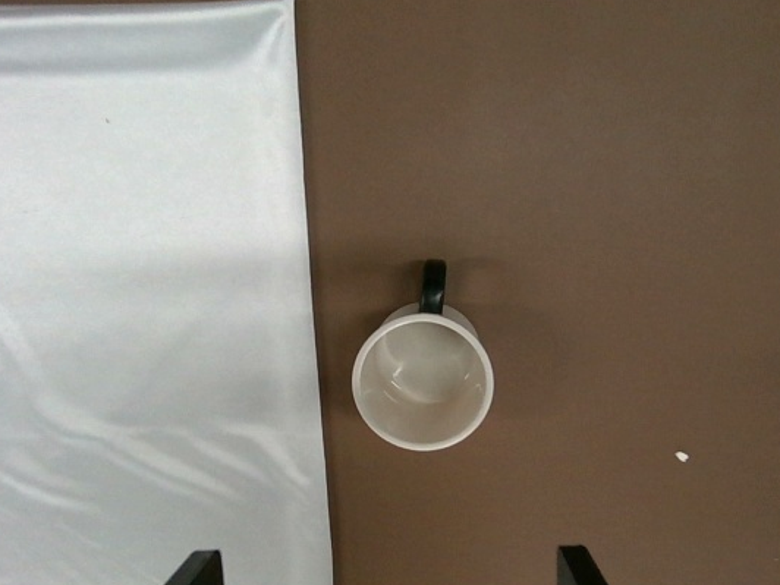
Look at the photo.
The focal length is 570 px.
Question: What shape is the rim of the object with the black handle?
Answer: Round, like a circle

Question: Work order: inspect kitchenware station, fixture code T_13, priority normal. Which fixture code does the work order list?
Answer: T_13

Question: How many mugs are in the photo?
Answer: There is one mug.

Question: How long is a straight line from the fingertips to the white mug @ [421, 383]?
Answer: Approx. 30.7 cm.

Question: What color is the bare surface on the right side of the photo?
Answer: Brown

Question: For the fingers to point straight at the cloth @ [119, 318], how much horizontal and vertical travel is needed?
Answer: Left by 24.3 cm, up by 5.0 cm.

